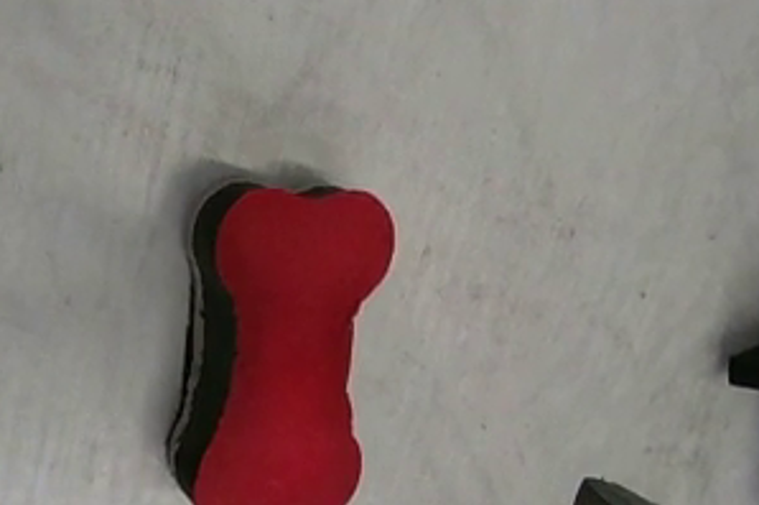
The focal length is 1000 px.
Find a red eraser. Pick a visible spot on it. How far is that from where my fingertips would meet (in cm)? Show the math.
Where the fingertips would meet: at (278, 503), depth ≈ 14.9 cm
Red eraser: at (278, 355), depth ≈ 20.1 cm
Forward = object depth - fingertip depth = 20.1 - 14.9 = 5.2 cm
Right of the fingertips ≈ 0.0 cm
Down from the fingertips ≈ -2.4 cm
Total distance = sqrt(forward^2 + right^2 + down^2) = sqrt(5.2^2 + 0.0^2 + (-2.4)^2) = 5.7 cm
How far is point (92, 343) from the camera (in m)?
0.205
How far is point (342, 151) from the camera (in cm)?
21.3
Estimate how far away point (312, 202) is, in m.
0.196
